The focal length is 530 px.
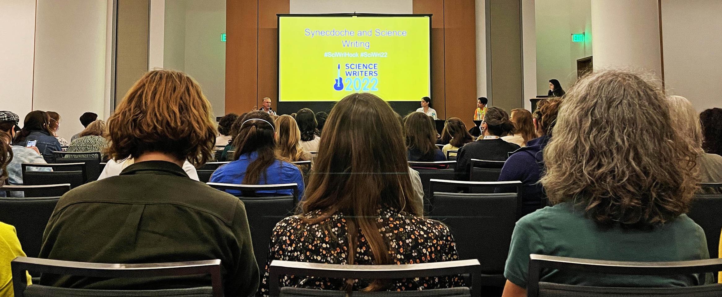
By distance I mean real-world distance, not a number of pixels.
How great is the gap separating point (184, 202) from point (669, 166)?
99 centimetres

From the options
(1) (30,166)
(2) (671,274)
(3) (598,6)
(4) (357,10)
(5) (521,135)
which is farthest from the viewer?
(4) (357,10)

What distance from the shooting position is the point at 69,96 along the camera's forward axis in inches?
287

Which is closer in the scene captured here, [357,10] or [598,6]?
[598,6]

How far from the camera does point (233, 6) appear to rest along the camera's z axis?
9.88 m

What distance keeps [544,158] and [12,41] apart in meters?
9.44

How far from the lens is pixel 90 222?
108 cm

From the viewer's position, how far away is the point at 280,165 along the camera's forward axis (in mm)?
2432

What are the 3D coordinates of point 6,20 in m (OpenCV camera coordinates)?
(-5.60, -2.03, 8.34)

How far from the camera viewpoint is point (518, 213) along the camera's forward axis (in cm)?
219

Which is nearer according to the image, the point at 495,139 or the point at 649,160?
the point at 649,160

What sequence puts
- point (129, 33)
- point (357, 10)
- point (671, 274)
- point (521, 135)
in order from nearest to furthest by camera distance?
point (671, 274)
point (521, 135)
point (129, 33)
point (357, 10)

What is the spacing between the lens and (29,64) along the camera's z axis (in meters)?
8.40

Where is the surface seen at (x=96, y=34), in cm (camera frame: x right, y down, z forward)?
(-380, -164, 759)

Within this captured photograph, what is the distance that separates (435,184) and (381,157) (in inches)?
68.5

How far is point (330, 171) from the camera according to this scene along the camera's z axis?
3.94 feet

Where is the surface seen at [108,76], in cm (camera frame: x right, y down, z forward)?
(-384, -110, 802)

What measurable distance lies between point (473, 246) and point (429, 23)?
7910 millimetres

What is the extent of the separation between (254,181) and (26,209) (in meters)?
0.88

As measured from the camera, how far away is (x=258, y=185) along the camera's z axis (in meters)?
2.27

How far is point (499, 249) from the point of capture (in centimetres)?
217

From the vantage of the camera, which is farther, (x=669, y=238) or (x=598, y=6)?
(x=598, y=6)

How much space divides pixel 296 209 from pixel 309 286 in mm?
663
